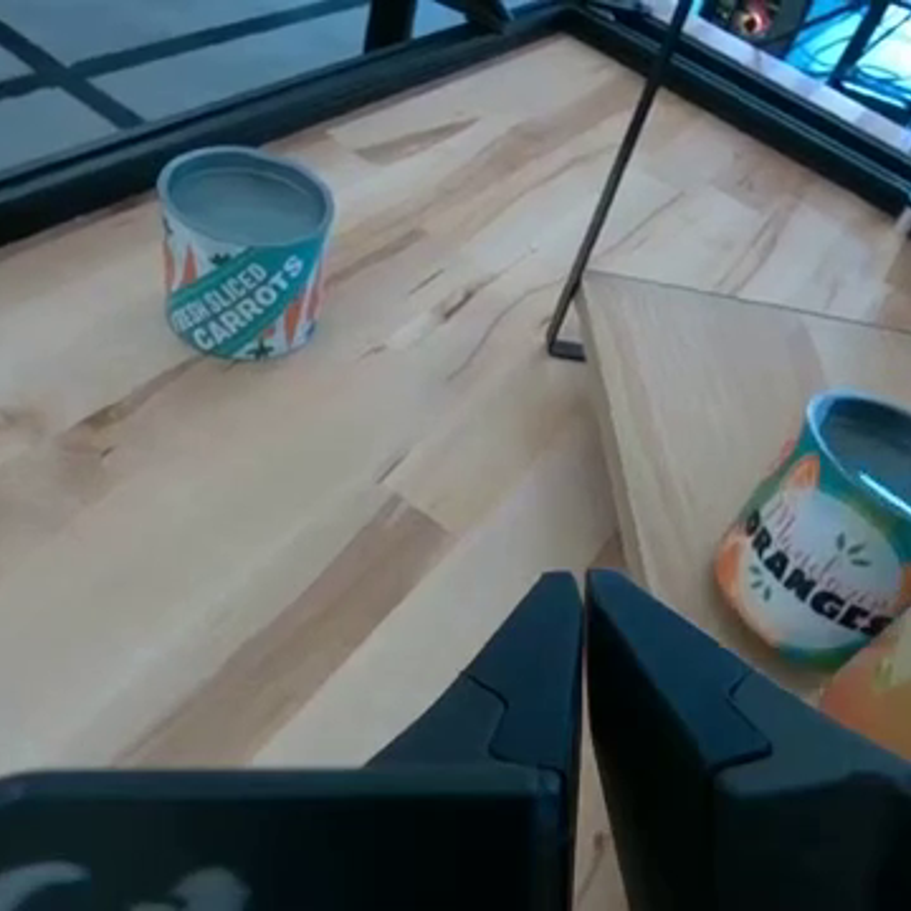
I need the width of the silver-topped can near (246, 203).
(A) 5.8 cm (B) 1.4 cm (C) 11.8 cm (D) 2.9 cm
A
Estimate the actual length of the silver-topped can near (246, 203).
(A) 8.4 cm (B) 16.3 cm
A
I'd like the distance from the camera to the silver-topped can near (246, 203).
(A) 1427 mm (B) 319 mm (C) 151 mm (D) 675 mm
B
